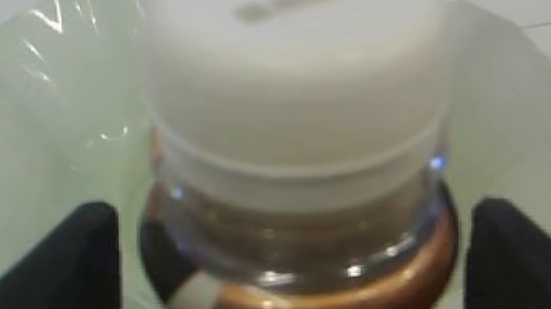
Straight-line distance, gripper fingertips to the bottle? In inches, please. The gap is 1.8 inches.
